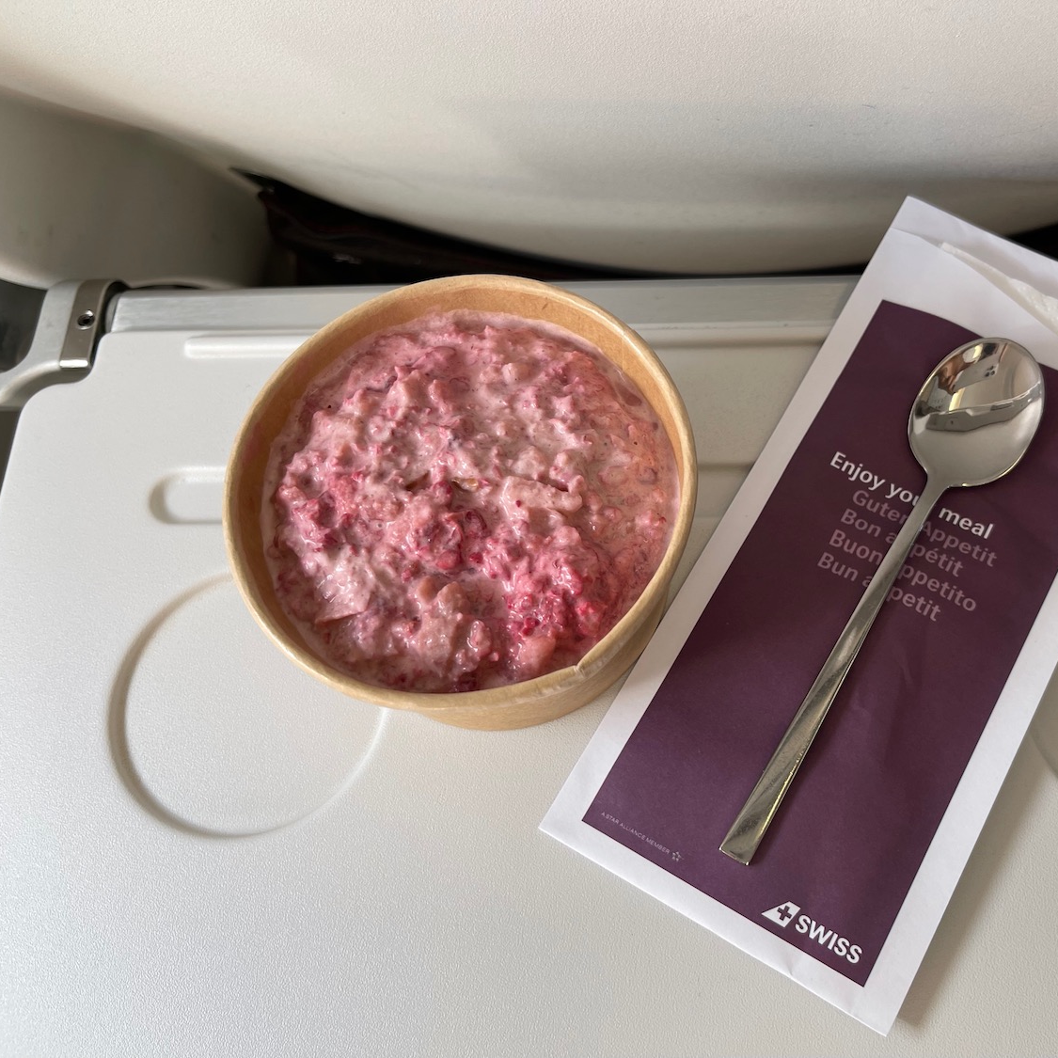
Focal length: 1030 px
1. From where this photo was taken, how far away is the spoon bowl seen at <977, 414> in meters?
About 0.295 meters from the camera.
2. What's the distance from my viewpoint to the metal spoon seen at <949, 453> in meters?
Estimated at 0.294 meters.
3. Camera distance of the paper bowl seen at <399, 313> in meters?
The paper bowl seen at <399, 313> sits about 0.273 meters away.
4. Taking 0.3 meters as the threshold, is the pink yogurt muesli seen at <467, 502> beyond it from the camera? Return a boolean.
false
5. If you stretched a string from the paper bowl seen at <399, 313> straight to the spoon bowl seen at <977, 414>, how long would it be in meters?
I get 0.163 meters.
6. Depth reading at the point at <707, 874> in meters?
The point at <707, 874> sits about 0.260 meters away.
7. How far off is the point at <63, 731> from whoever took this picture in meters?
It's about 0.280 meters away.
